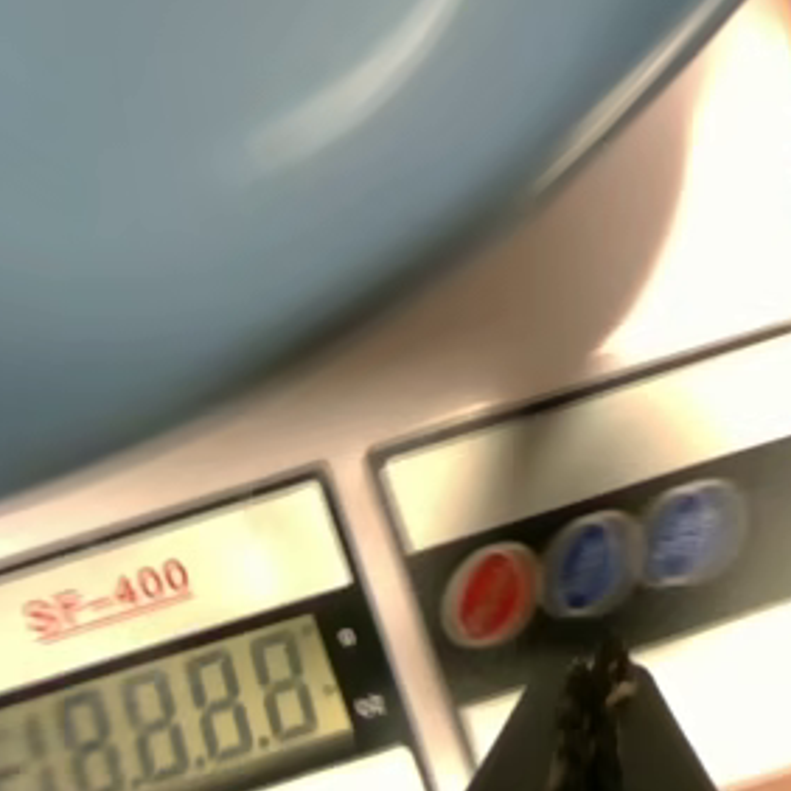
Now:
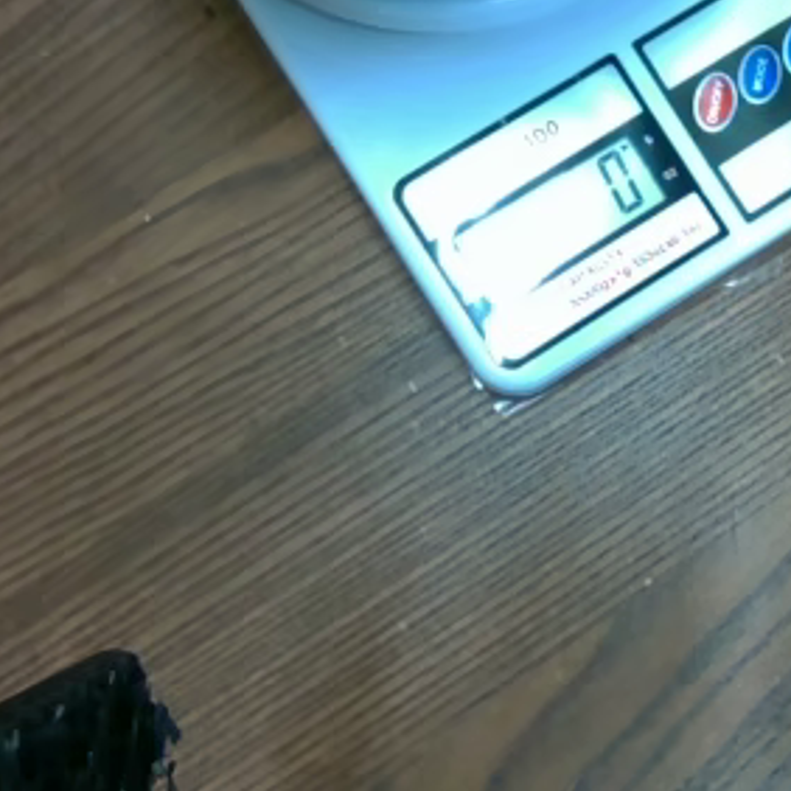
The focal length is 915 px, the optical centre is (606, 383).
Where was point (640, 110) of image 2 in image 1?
[346, 580]
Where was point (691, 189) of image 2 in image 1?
[401, 740]
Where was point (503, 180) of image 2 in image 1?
[64, 648]
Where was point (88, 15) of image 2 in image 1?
out of view
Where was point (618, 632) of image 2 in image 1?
out of view
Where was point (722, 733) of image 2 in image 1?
out of view
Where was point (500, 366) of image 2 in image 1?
out of view
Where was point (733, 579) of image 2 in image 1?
out of view
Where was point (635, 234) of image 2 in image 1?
out of view
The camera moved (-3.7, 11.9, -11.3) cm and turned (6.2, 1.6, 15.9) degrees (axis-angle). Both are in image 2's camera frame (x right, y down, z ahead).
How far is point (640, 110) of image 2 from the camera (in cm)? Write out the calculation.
Same point in image 1: (346, 580)
Lens distortion: small
Without the rotation = (346, 580) rotated by (-6.2, -1.6, -15.9) degrees = (390, 758)
Parallax in y = 758 − 110 = 648 px
Pixels from centre = 758 − 383 = 375 px
Depth = (focal length × move down − pixels from centre × move ahead) / parallax = (915 × 11.9 − 375 × (-11.3)) / 648 = (10888.5 − (-4237.5)) / 648 = 15126 / 648 = 23.3 cm
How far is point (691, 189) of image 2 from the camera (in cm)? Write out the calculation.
Same point in image 1: (401, 740)
Lens distortion: small
Without the rotation = (401, 740) rotated by (-6.2, -1.6, -15.9) degrees = (489, 911)
Parallax in y = 911 − 189 = 722 px
Pixels from centre = 911 − 383 = 528 px
Depth = (focal length × move down − pixels from centre × move ahead) / parallax = (915 × 11.9 − 528 × (-11.3)) / 722 = (10888.5 − (-5966.4)) / 722 = 16854.9 / 722 = 23.3 cm
